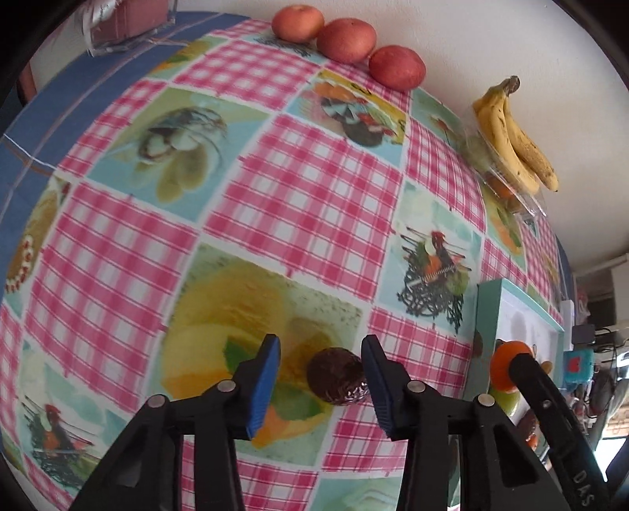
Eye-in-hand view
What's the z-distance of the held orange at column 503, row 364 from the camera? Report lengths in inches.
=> 4.2 inches
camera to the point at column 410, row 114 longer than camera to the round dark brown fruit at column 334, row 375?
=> yes
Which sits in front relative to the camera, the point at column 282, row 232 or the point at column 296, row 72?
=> the point at column 282, row 232
